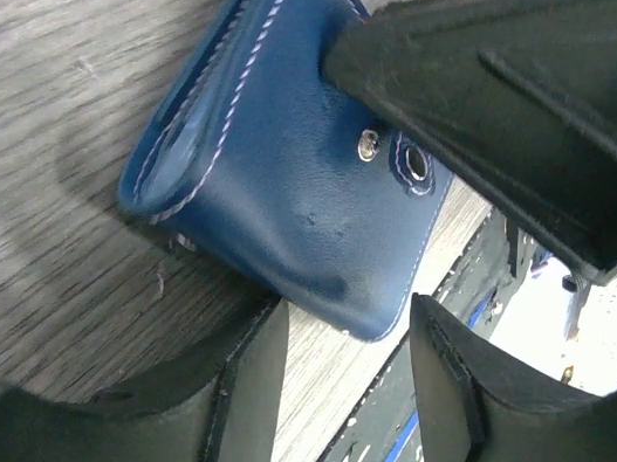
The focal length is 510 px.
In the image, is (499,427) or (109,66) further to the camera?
(109,66)

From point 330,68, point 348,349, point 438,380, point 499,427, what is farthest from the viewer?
point 348,349

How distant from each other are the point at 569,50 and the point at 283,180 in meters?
0.065

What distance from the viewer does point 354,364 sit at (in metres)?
0.204

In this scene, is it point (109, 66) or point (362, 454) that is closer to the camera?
point (109, 66)

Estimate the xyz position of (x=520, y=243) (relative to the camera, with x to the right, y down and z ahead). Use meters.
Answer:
(0.148, 0.009, 0.339)

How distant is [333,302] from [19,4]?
92mm

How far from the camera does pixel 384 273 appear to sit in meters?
0.150

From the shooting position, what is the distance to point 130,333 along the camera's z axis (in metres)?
0.115

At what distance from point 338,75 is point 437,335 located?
0.062m

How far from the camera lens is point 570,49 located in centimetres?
9.6

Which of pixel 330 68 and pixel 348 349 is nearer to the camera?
pixel 330 68

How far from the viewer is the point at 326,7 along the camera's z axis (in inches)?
4.52

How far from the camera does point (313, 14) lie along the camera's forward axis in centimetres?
11.2

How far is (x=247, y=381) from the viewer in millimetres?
96

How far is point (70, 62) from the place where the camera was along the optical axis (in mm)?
91

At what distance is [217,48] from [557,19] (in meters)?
0.067

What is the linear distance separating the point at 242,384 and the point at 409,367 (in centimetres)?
17.8

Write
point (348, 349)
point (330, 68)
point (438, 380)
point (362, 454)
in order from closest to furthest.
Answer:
point (438, 380)
point (330, 68)
point (348, 349)
point (362, 454)

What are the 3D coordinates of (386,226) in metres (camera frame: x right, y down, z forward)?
(0.023, -0.001, 0.147)

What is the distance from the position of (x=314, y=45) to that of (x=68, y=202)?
2.39 inches

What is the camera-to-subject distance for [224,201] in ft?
0.336

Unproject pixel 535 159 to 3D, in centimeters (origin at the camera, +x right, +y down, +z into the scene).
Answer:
(5.1, -1.6, 10.9)
